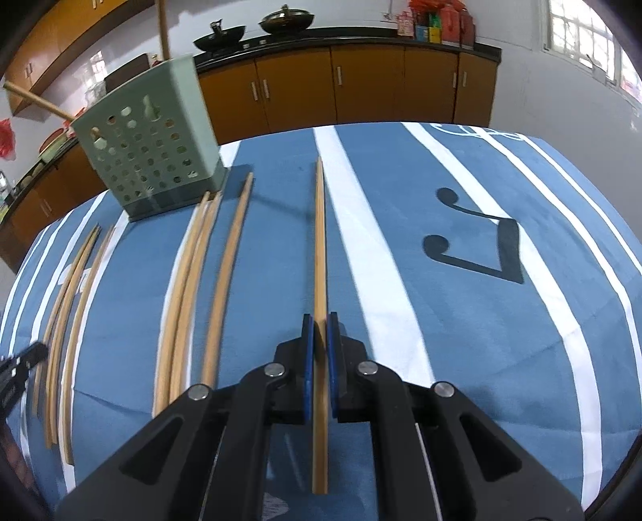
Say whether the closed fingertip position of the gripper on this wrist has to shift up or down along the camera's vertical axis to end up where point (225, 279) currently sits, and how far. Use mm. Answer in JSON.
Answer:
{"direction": "up", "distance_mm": 25}

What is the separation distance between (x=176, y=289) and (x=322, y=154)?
7.89 inches

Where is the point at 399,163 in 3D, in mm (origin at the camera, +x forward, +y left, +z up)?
(234, -82, 102)

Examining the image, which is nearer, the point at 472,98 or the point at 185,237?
the point at 185,237

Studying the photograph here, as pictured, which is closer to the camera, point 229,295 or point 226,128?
point 229,295

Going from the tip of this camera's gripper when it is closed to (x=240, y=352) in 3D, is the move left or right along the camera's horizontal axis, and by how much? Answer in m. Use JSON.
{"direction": "left", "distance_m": 0.045}

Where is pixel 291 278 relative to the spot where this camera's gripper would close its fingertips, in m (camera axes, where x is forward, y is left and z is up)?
(0.025, 0.019, 0.026)

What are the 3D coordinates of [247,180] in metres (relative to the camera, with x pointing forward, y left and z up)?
(0.229, 0.072, 0.080)

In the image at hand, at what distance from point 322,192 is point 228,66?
1.201 meters

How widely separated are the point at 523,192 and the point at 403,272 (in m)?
0.198

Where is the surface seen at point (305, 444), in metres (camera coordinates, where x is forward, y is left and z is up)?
(0.093, 0.007, -0.086)

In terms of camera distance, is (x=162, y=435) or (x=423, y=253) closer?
(x=162, y=435)

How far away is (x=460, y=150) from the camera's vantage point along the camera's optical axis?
0.831ft

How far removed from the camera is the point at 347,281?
0.488ft

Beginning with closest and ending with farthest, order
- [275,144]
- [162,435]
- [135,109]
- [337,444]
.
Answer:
1. [162,435]
2. [337,444]
3. [135,109]
4. [275,144]

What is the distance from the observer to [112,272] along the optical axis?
176mm

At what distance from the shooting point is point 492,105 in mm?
1164

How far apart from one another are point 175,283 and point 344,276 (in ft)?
0.396

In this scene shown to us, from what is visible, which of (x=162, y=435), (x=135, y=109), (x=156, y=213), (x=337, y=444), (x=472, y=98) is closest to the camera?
(x=162, y=435)

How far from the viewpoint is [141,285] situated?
0.532 feet

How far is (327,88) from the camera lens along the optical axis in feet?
3.488

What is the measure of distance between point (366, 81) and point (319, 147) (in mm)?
1172

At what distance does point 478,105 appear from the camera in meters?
1.168

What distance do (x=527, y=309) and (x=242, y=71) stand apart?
4.425 ft

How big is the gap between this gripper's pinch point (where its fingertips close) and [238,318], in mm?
51

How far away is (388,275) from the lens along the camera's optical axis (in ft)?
0.486

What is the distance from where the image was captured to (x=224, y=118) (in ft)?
3.538
